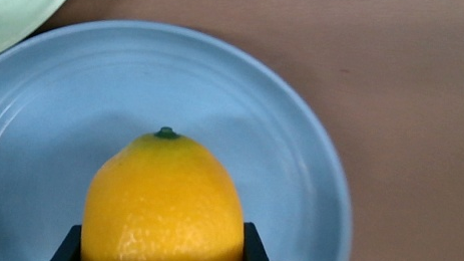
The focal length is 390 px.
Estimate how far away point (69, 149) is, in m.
0.179
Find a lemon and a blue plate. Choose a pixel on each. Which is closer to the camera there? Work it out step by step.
Lemon: pixel (162, 238), depth ≈ 11.9 cm
Blue plate: pixel (13, 152), depth ≈ 17.7 cm
Compare the depths: 11.9 < 17.7
Closer to the camera: lemon
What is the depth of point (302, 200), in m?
0.179
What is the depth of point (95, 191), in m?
0.136
